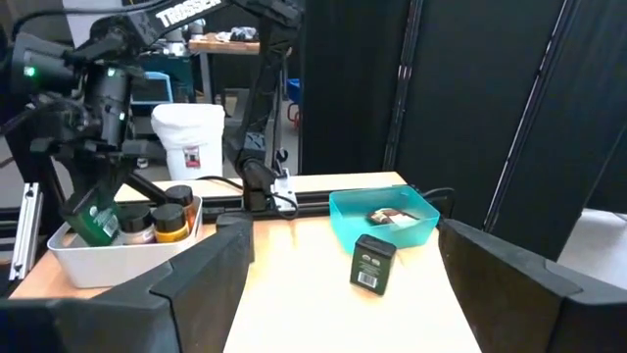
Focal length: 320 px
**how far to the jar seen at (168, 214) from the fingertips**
About 16.2 inches.

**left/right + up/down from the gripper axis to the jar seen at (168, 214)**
8.8 inches to the left, then 6.0 inches down.

